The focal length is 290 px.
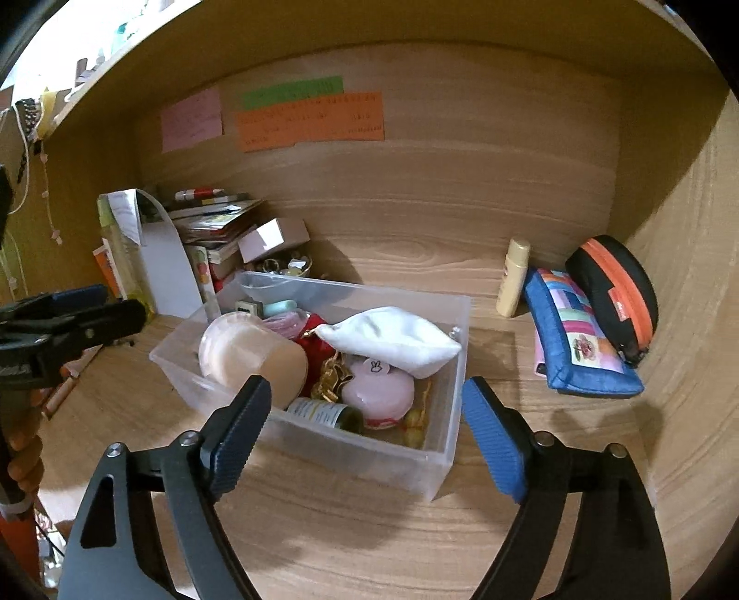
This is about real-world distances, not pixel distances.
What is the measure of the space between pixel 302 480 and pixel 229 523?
0.235 ft

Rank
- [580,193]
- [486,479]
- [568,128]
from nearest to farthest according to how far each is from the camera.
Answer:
[486,479], [568,128], [580,193]

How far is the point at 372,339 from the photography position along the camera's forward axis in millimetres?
209

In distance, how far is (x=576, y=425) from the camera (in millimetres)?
199

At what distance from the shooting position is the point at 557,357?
208 millimetres

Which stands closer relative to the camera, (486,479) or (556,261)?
(486,479)

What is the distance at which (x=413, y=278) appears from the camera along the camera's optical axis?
1.300ft

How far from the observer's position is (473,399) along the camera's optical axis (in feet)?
0.33

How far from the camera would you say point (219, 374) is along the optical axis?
179 millimetres

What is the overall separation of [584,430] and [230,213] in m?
0.47

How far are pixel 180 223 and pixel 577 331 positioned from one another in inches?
18.55

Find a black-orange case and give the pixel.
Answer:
(614,286)

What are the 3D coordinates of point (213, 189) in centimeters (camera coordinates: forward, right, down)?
(36.1, -22.9, -17.9)

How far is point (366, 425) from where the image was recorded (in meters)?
0.21

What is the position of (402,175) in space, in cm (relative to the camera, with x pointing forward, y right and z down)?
(32.3, 4.6, -16.3)

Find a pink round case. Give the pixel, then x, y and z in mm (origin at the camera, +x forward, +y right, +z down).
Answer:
(378, 393), at (210, 11, 65)

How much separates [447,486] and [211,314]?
0.903 feet

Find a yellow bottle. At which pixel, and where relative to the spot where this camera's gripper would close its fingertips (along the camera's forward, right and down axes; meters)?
(512, 277), offset (0.179, 0.176, -0.072)

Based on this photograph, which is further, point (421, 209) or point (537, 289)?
point (421, 209)

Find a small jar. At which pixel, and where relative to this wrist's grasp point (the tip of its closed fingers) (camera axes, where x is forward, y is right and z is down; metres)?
(324, 412), offset (0.057, -0.029, 0.036)

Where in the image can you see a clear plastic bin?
(444,442)

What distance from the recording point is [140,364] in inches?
11.40

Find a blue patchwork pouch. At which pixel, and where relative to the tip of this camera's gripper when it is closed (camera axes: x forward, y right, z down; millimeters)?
[581,341], offset (78, 199, -5)
